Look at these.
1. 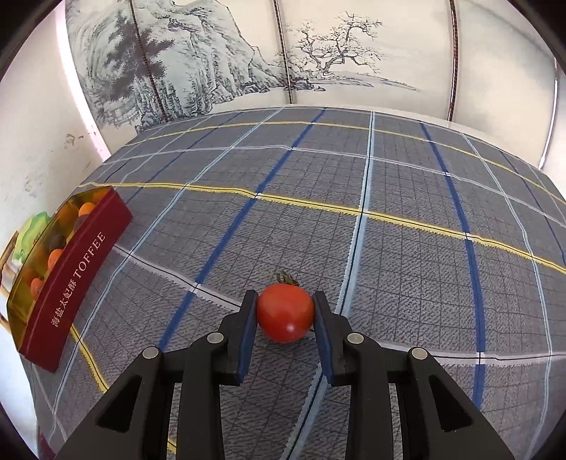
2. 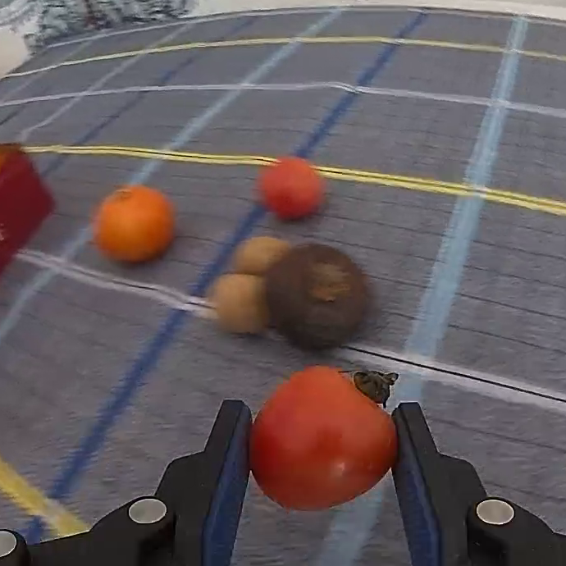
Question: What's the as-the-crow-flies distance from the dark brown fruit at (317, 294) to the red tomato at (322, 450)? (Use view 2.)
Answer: 0.09 metres.

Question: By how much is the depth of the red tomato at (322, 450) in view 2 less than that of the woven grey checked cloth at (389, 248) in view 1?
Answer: 0.05 metres.

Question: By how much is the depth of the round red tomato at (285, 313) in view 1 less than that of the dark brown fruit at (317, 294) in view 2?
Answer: 0.08 metres.

